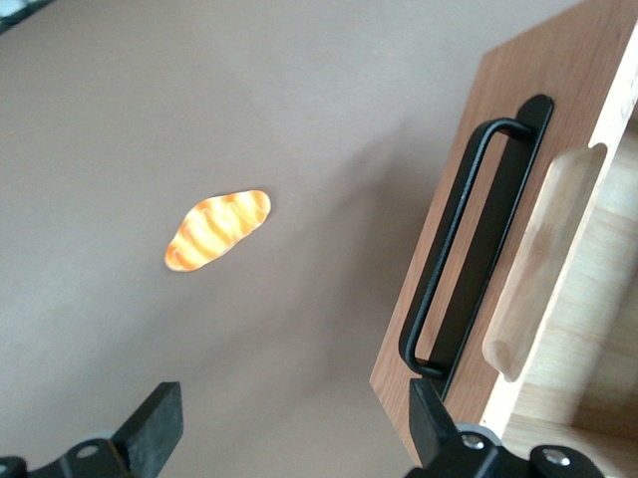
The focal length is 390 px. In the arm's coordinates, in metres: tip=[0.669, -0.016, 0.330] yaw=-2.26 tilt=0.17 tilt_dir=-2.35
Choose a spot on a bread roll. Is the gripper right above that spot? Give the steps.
Bread roll: pixel (217, 229)
Going straight down, the gripper lands at: (266, 239)
Gap right in the picture ≈ -0.057 m
Gap up in the picture ≈ 0.018 m
Picture right, in the arm's axes = (cos(yaw), sin(yaw)) = (cos(-2.26), sin(-2.26)) = (-0.636, -0.772)
Picture up, in the arm's axes = (-sin(yaw), cos(yaw)) = (0.772, -0.636)
Move = gap right × picture right + gap up × picture up = -0.057 × (-0.636, -0.772) + 0.018 × (0.772, -0.636) = (0.050, 0.033) m
New position = tip + move = (0.669, -0.016) + (0.050, 0.033) = (0.719, 0.017) m
Distance to move = √(0.050² + 0.033²) = 0.060 m
Lined up (within 0.02 m)? 0.060 ≥ 0.02, so no
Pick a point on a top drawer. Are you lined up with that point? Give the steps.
Top drawer: pixel (558, 259)
Going straight down, the gripper lands at: (266, 239)
Gap right in the picture ≈ 0.144 m
Gap up in the picture ≈ 0.036 m (as if seen from straight overhead; perspective puts the point's pixel below the landing spot)
Picture right, in the arm's axes = (cos(yaw), sin(yaw)) = (cos(-2.26), sin(-2.26)) = (-0.636, -0.772)
Picture up, in the arm's axes = (-sin(yaw), cos(yaw)) = (0.772, -0.636)
Move = gap right × picture right + gap up × picture up = 0.144 × (-0.636, -0.772) + 0.036 × (0.772, -0.636) = (-0.064, -0.134) m
New position = tip + move = (0.669, -0.016) + (-0.064, -0.134) = (0.605, -0.150) m
Distance to move = √((-0.064)² + (-0.134)²) = 0.148 m
Lined up (within 0.02 m)? 0.148 ≥ 0.02, so no
